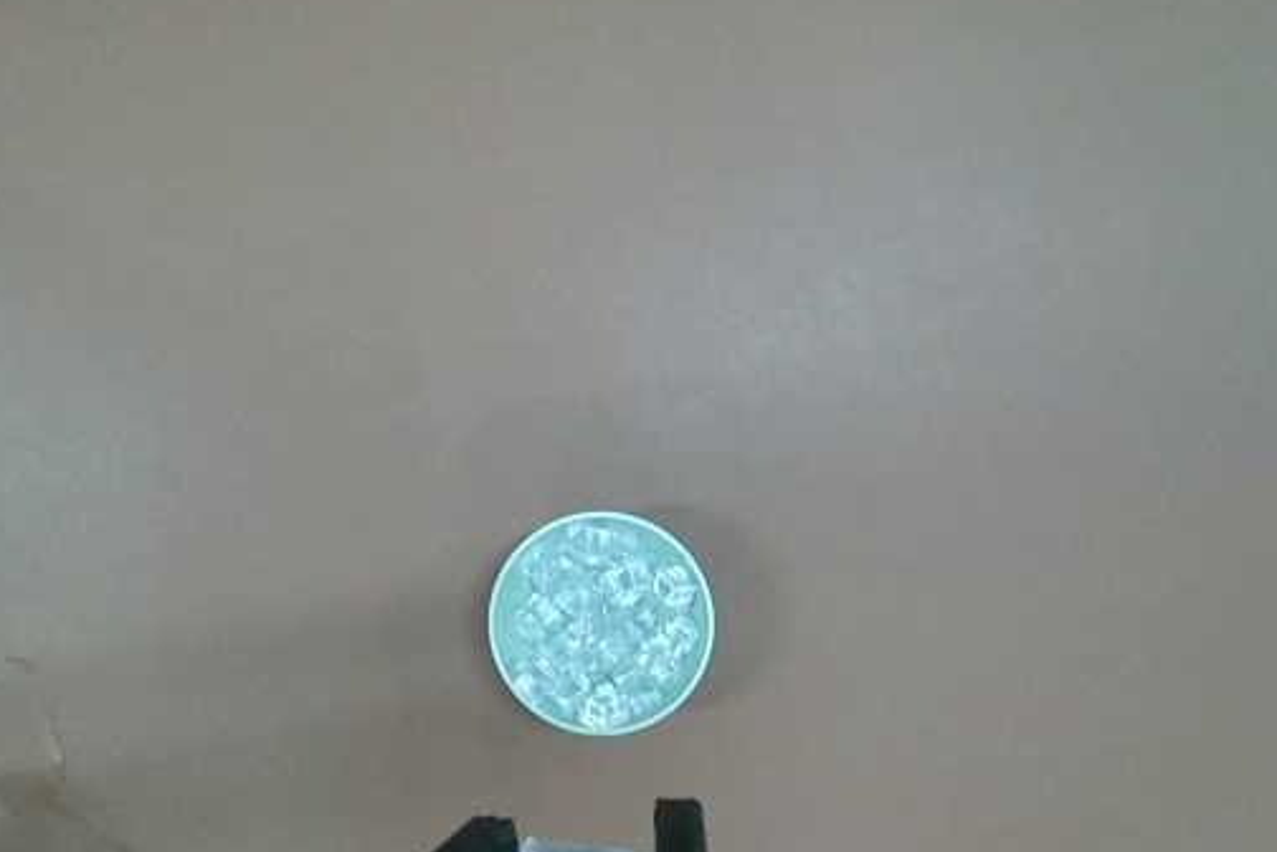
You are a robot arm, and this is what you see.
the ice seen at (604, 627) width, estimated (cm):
11.2
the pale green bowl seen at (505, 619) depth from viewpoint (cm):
59.9
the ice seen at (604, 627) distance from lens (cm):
60.3
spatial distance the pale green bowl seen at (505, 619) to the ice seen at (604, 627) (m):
0.060
